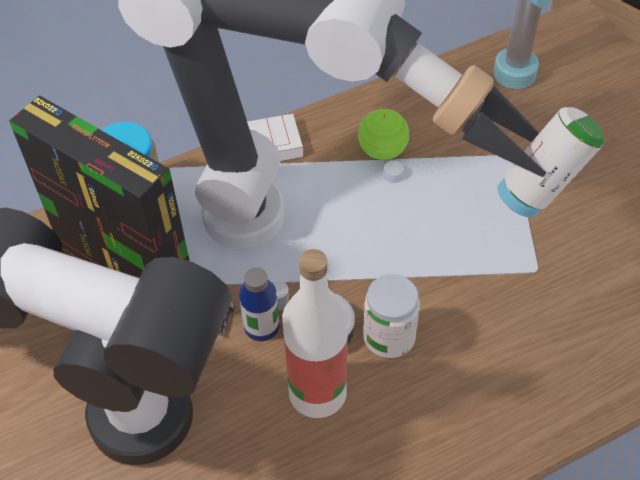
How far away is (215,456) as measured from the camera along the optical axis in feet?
3.952

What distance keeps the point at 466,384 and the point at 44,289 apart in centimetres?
55.4

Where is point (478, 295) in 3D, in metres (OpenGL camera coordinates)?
(0.223, -0.078, -1.341)

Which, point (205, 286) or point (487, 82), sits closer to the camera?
point (205, 286)

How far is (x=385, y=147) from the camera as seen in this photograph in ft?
4.727

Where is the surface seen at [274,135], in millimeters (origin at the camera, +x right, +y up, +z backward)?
(-71, 163, -1490)

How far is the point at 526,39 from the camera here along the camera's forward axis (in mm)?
1507

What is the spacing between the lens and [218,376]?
50.07 inches

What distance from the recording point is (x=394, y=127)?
4.717 feet

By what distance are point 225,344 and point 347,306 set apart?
0.174m

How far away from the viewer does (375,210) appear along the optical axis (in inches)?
56.33

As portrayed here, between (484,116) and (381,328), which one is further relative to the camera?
(381,328)

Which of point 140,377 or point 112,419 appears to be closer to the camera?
point 140,377

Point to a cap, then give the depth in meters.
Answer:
(393, 171), 1.451 meters

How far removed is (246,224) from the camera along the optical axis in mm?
1375

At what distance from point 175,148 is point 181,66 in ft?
4.503

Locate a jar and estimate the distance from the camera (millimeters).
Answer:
[391, 316], 1200 millimeters

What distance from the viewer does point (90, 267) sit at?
3.503 feet

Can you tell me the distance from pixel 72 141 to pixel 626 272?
0.783 metres
